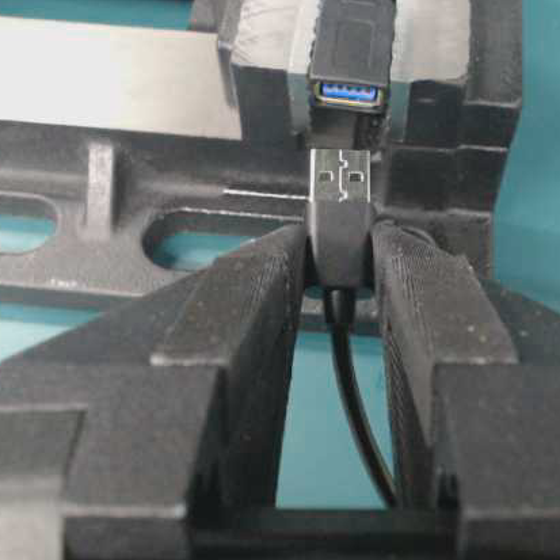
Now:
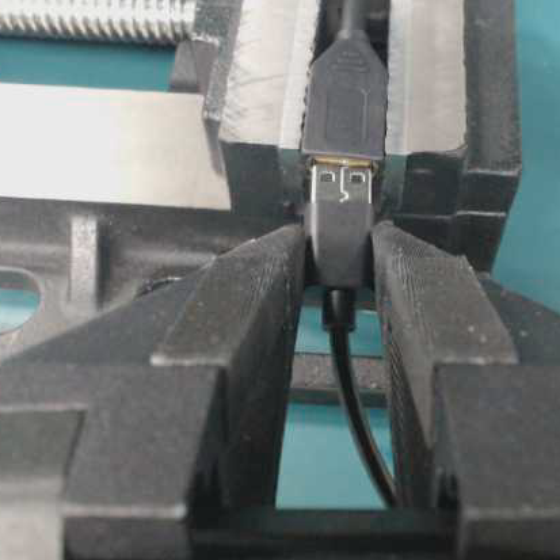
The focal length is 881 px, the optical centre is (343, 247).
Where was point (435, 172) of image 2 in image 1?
[438, 102]
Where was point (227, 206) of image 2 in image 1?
[238, 138]
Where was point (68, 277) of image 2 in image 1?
[84, 203]
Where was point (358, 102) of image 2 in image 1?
[366, 32]
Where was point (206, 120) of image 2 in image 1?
[220, 50]
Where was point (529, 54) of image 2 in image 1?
[539, 14]
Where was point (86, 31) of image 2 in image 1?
out of view
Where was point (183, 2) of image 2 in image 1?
out of view
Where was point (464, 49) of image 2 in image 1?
out of view
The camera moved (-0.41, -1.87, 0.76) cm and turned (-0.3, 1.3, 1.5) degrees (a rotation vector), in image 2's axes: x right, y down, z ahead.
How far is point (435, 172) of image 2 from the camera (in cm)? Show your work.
Match in image 1: (438, 102)
Lens distortion: small
Without the rotation = (438, 102) rotated by (0.3, -1.3, -1.5) degrees = (414, 95)
Parallax in y = 95 - 172 = -77 px
Pixels from centre = 95 - 247 = -152 px
Depth = (focal length · move down - pixels from centre · move ahead) / parallax = (881 · (-1.87) - (-152) · 0.76) / (-77) = (-1647.47 - (-115.52)) / (-77) = -1531.95 / (-77) = 19.9 cm
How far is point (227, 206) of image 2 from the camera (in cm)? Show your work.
Match in image 1: (238, 138)
Lens distortion: small
Without the rotation = (238, 138) rotated by (0.3, -1.3, -1.5) degrees = (215, 136)
Parallax in y = 136 - 206 = -70 px
Pixels from centre = 136 - 247 = -111 px
Depth = (focal length · move down - pixels from centre · move ahead) / parallax = (881 · (-1.87) - (-111) · 0.76) / (-70) = (-1647.47 - (-84.36)) / (-70) = -1563.11 / (-70) = 22.3 cm
